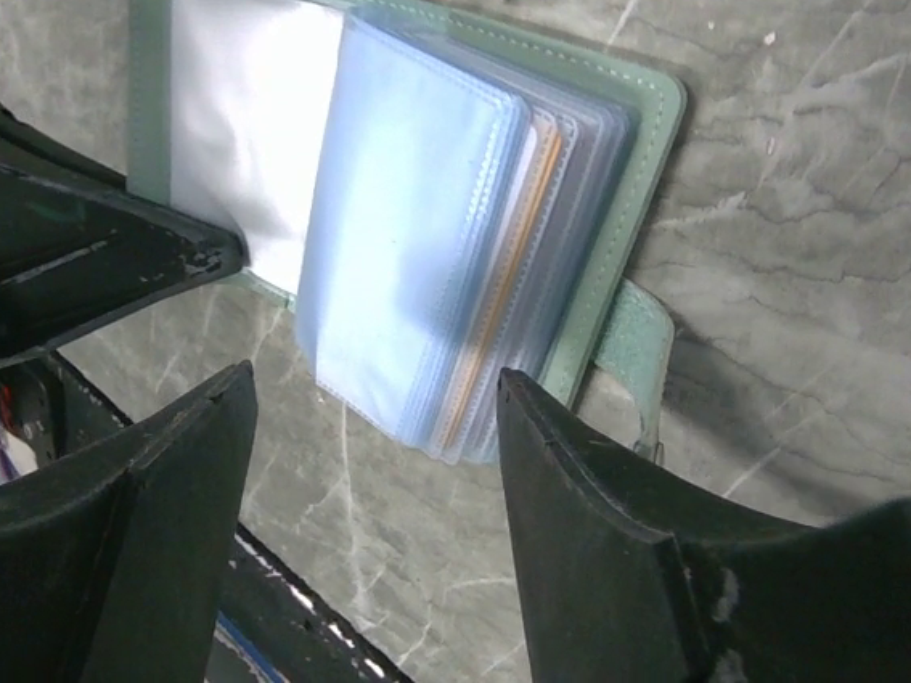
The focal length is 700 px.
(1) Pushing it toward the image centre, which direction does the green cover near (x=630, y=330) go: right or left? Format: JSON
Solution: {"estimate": "left"}
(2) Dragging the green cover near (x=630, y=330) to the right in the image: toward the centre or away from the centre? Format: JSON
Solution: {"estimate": "away from the centre"}
